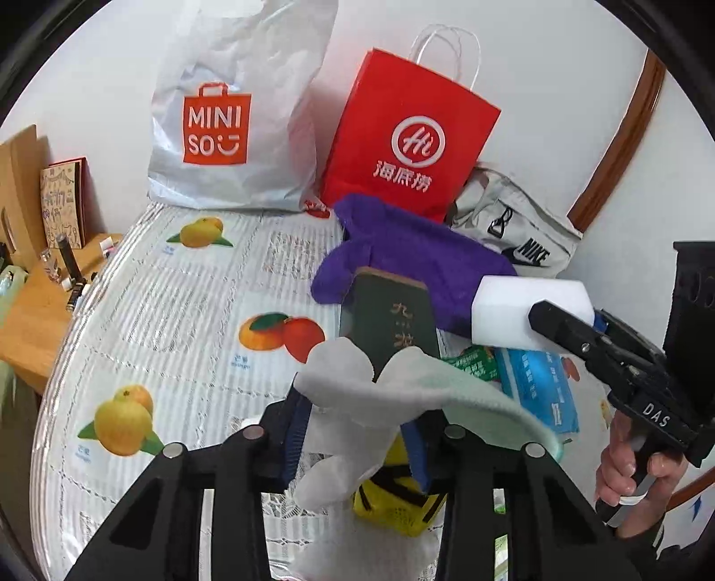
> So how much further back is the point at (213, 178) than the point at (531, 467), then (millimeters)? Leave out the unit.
225
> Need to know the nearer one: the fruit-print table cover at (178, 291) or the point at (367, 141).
fruit-print table cover at (178, 291)
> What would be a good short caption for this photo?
Robot gripper over a cluttered table
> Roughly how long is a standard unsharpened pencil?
A standard unsharpened pencil is about 19 centimetres long.
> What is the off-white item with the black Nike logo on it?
A Nike bag
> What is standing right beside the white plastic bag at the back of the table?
A red shopping bag
